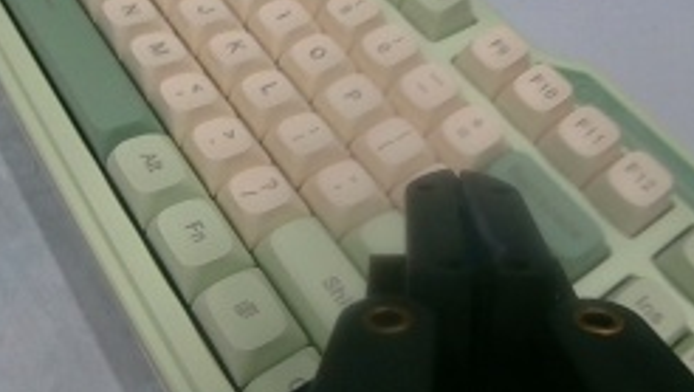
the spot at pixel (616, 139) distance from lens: 6.3 inches
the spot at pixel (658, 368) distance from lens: 2.3 inches
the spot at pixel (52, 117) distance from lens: 6.8 inches
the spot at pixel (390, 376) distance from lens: 2.4 inches
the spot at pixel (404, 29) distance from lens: 7.3 inches
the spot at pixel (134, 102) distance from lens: 6.6 inches
